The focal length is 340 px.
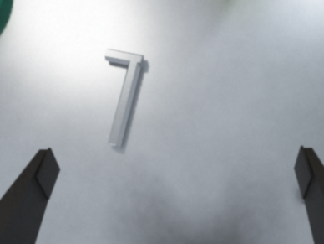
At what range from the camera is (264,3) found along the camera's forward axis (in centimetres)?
24.6

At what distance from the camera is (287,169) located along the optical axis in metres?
0.22

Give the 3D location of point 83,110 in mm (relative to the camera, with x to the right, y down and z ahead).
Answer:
(-57, -8, 250)

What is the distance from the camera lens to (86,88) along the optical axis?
0.829ft

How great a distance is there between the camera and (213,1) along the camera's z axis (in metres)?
0.25

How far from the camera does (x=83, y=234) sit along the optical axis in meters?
0.23

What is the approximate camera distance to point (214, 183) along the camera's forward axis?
8.95 inches

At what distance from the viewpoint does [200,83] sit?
0.793 ft

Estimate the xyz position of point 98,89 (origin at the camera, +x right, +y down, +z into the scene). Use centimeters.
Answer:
(-4.7, -2.4, 25.1)

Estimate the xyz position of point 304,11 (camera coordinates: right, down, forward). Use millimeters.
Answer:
(105, -81, 241)

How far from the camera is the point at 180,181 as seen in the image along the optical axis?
231 millimetres

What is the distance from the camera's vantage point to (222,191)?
0.741 feet
